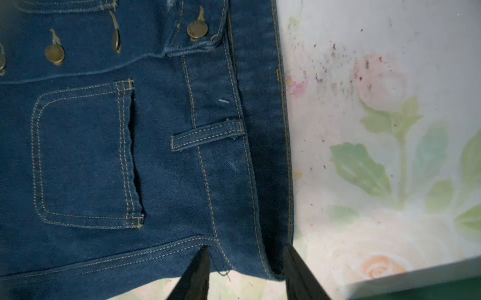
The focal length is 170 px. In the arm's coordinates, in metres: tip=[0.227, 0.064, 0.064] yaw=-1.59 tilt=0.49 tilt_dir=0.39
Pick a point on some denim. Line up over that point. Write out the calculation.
Denim: at (146, 154)
Where the gripper would land: (254, 220)
Error right in the picture ≈ -0.097 m
Error up in the picture ≈ 0.049 m
Picture right, in the arm's axes = (cos(yaw), sin(yaw)) = (cos(-1.59), sin(-1.59)) = (-0.019, -1.000)
Picture up, in the arm's axes = (-sin(yaw), cos(yaw)) = (1.000, -0.019)
Move = error right · picture right + error up · picture up = -0.097 · (-0.019, -1.000) + 0.049 · (1.000, -0.019) = (0.051, 0.096) m
New position = tip + move = (0.227, 0.064) + (0.051, 0.096) = (0.278, 0.160) m
Distance to move = √(0.051² + 0.096²) = 0.109 m
Lined up before moving (within 0.02 m)? 0.109 ≥ 0.02, so no
